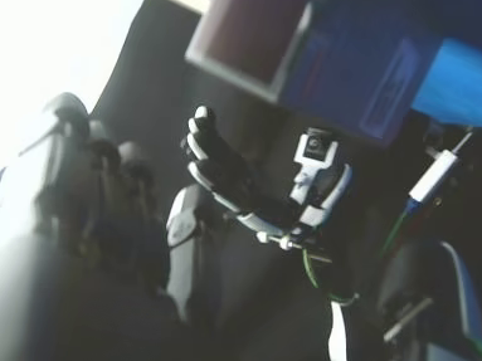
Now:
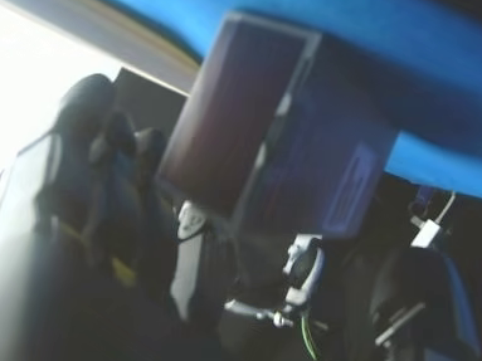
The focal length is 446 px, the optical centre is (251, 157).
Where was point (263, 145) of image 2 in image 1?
[309, 5]
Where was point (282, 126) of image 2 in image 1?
out of view
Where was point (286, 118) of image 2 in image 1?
out of view
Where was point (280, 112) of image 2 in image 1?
out of view
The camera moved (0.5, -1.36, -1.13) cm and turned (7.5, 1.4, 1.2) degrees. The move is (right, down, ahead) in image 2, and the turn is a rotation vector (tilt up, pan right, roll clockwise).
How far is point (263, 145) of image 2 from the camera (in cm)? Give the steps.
Match in image 1: (309, 5)
Lens distortion: small
Without the rotation = (309, 5) rotated by (-7.5, -1.4, -1.2) degrees = (294, 67)
Parallax in y = 67 - 145 = -78 px
Pixels from centre = 67 - 157 = -90 px
Depth = (focal length · move down - pixels from centre · move ahead) / parallax = (446 · (-1.36) - (-90) · (-1.13)) / (-78) = (-606.56 - 101.7) / (-78) = -708.26 / (-78) = 9.1 cm
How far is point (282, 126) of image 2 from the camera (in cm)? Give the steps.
Match in image 1: out of view, so can't triangulate
Estimated depth ≈ 8.9 cm
